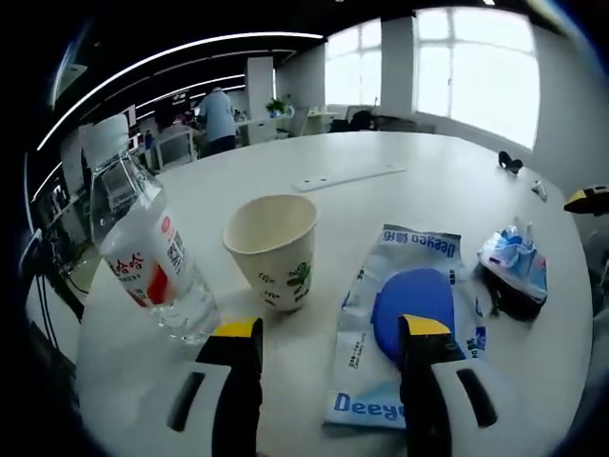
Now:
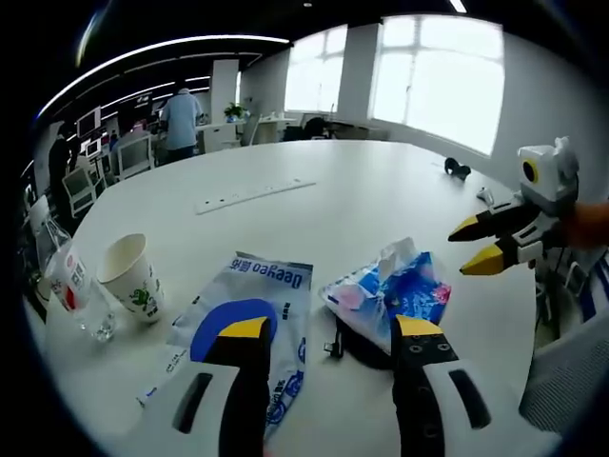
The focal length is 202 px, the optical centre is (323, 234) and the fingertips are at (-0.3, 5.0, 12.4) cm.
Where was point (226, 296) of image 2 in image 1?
[392, 268]
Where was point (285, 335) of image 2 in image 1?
[460, 298]
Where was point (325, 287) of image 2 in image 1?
[479, 252]
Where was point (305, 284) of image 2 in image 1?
[457, 252]
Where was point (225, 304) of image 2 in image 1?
[397, 275]
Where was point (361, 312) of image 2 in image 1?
[516, 269]
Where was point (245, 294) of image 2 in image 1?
[410, 265]
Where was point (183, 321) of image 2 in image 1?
[353, 300]
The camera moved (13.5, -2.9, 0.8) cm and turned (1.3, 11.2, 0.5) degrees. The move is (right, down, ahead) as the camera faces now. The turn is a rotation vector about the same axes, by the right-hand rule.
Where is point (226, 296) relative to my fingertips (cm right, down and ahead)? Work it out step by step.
In image 1: (392, 268)
Lens distortion: too large to triangulate
Depth by eye ~ 19.2 cm
Right of the camera ~ -10.3 cm
Down from the camera ~ 6.6 cm
From the fingertips = (right, down, depth) - fingertips = (-10.3, 6.6, 19.2) - (-0.3, 5.0, 12.4) = (-10.0, 1.6, 6.8) cm
Would closing now pinch that exact spot? no
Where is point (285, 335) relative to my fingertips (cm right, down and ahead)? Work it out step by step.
In image 1: (460, 298)
Lens distortion: too large to triangulate
Depth by eye ~ 16.9 cm
Right of the camera ~ -3.5 cm
Down from the camera ~ 9.4 cm
From the fingertips = (right, down, depth) - fingertips = (-3.5, 9.4, 16.9) - (-0.3, 5.0, 12.4) = (-3.2, 4.4, 4.5) cm
Would closing now pinch that exact spot? no
